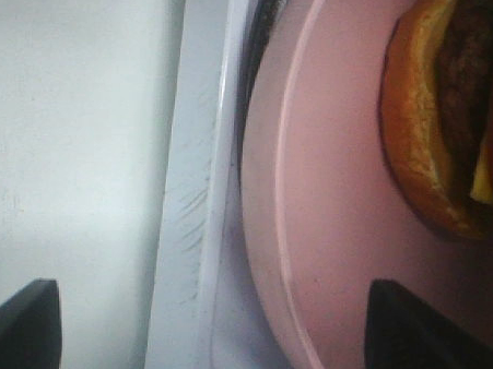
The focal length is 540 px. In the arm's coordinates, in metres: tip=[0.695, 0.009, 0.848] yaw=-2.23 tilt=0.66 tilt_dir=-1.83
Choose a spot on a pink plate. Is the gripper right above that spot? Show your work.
Pink plate: pixel (331, 226)
Going straight down, the gripper lands at: (53, 232)
Offset right in the image ≈ 0.092 m
Offset up in the image ≈ 0.000 m
Image right, in the arm's axes = (cos(yaw), sin(yaw)) = (cos(-2.23), sin(-2.23)) = (-0.612, -0.790)
Image up, in the arm's axes = (-sin(yaw), cos(yaw)) = (0.790, -0.612)
Move = offset right · image right + offset up · image up = 0.092 · (-0.612, -0.790) + 0.000 · (0.790, -0.612) = (-0.056, -0.073) m
Goal = tip + move = (0.695, 0.009) + (-0.056, -0.073) = (0.639, -0.064) m
Distance to move = √((-0.056)² + (-0.073)²) = 0.092 m
Lined up (within 0.02 m)? 0.092 ≥ 0.02, so no
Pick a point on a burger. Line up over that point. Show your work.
Burger: pixel (472, 98)
Going straight down, the gripper lands at: (53, 232)
Offset right in the image ≈ 0.117 m
Offset up in the image ≈ 0.050 m
Image right, in the arm's axes = (cos(yaw), sin(yaw)) = (cos(-2.23), sin(-2.23)) = (-0.612, -0.790)
Image up, in the arm's axes = (-sin(yaw), cos(yaw)) = (0.790, -0.612)
Move = offset right · image right + offset up · image up = 0.117 · (-0.612, -0.790) + 0.050 · (0.790, -0.612) = (-0.032, -0.123) m
Goal = tip + move = (0.695, 0.009) + (-0.032, -0.123) = (0.663, -0.114) m
Distance to move = √((-0.032)² + (-0.123)²) = 0.127 m
Lined up before the move (within 0.02 m)? 0.127 ≥ 0.02, so no
